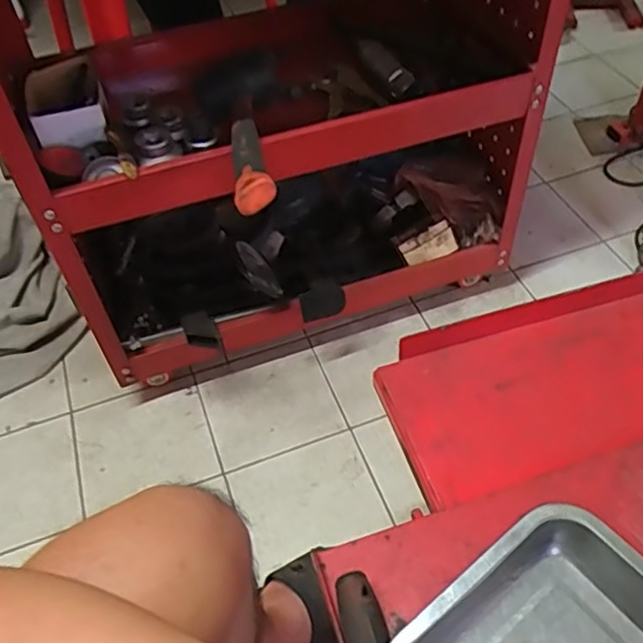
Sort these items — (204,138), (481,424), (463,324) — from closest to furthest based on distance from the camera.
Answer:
(481,424), (463,324), (204,138)

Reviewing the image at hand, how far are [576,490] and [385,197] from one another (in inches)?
26.91

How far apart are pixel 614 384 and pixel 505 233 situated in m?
0.47

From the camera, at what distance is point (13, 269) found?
1.18 metres

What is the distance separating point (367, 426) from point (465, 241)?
347 mm

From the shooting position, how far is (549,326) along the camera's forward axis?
26.30 inches

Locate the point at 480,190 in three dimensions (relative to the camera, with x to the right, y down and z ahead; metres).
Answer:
(0.251, -0.206, 1.009)

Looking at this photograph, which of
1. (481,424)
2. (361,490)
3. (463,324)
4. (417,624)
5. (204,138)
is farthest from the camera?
(361,490)

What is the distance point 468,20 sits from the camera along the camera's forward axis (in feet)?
3.35

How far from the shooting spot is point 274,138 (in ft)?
2.57

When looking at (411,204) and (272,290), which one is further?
(411,204)

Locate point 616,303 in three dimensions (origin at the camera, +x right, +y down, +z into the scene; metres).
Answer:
(0.323, -0.020, 0.692)

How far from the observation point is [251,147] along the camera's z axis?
72.1cm

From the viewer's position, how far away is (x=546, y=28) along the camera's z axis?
0.80m

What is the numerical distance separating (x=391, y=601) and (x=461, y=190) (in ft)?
2.28

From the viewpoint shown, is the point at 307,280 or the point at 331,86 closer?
the point at 331,86

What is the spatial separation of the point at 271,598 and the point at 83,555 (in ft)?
1.52

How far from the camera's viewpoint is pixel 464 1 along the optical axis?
1015 millimetres

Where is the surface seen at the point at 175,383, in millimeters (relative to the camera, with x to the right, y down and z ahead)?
(-241, 103, 1075)

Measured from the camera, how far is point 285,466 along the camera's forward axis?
957mm

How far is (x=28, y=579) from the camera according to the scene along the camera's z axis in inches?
11.60

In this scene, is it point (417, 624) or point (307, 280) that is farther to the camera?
point (307, 280)

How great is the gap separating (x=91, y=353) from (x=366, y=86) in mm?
629
